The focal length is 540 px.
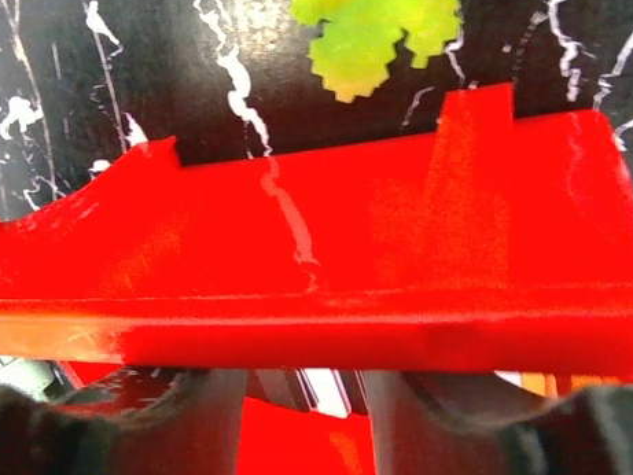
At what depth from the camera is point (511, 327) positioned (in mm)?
71

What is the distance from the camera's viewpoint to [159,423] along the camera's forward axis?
0.204ft

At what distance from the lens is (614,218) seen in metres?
0.091

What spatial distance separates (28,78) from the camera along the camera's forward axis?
0.523 feet

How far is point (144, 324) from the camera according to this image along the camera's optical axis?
0.086 m

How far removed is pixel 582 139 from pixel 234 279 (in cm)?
7.7

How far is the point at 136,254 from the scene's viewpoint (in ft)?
0.398

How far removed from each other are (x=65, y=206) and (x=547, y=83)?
0.119 metres

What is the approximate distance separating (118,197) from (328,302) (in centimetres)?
8.1

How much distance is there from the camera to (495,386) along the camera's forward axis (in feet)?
0.259

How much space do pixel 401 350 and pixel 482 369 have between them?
12 mm

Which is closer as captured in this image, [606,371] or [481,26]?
[606,371]

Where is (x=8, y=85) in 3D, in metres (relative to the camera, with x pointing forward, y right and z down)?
(0.163, -0.095, -0.047)

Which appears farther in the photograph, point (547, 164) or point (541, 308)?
point (547, 164)

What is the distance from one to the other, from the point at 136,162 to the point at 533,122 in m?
0.102

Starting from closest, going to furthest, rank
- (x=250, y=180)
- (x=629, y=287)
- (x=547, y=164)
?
1. (x=629, y=287)
2. (x=547, y=164)
3. (x=250, y=180)

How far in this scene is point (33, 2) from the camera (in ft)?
0.471

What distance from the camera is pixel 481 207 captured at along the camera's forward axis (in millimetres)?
90

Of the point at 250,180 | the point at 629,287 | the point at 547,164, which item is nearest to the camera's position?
the point at 629,287

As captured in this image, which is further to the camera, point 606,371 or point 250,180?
point 250,180

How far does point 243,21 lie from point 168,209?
5.0 cm

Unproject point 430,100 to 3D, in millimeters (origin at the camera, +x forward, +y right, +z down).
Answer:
(129, 27, -33)

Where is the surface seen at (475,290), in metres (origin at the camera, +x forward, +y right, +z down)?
(0.075, 0.022, 0.007)
